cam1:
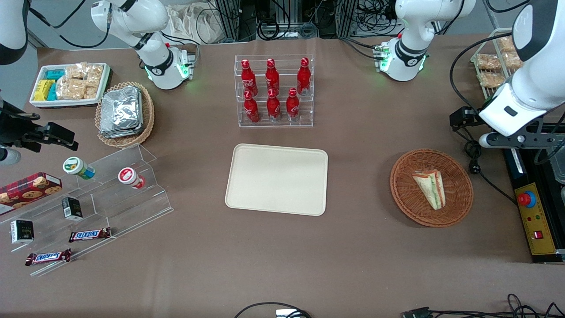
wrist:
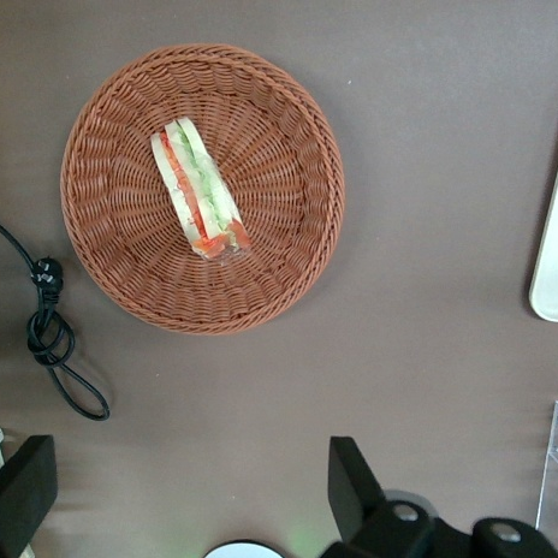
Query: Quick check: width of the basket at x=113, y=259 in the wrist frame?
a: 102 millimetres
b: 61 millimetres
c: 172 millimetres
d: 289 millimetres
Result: d
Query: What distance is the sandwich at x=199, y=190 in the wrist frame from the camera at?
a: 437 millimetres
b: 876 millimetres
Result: a
